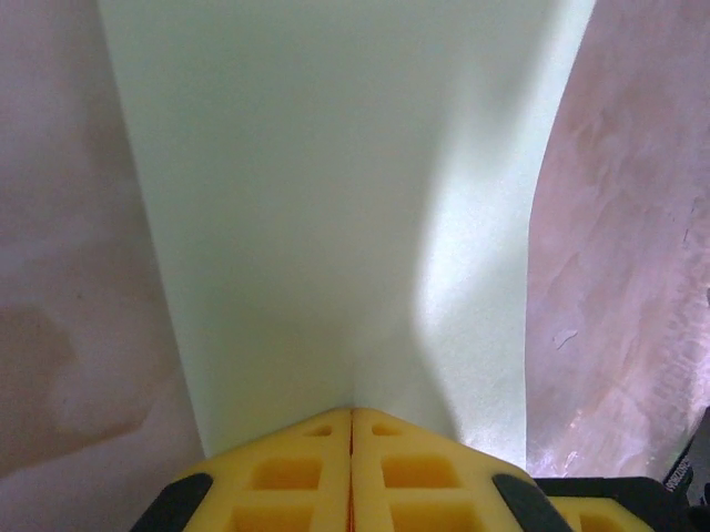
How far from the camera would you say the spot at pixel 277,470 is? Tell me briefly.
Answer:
I'd estimate 2.8 inches.
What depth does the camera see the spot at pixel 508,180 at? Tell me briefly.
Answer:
About 4.2 inches.
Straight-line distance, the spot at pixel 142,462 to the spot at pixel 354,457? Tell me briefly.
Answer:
Around 1.3 inches, point to point.
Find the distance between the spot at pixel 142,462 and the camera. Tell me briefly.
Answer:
The camera is 2.7 inches from the spot at pixel 142,462.
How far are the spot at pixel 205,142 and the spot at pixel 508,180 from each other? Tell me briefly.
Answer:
Estimated: 3.0 inches.
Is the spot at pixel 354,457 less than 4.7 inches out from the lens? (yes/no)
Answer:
Yes.
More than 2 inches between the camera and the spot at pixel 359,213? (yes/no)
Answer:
Yes.
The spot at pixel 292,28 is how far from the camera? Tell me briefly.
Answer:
2.5 inches or so.
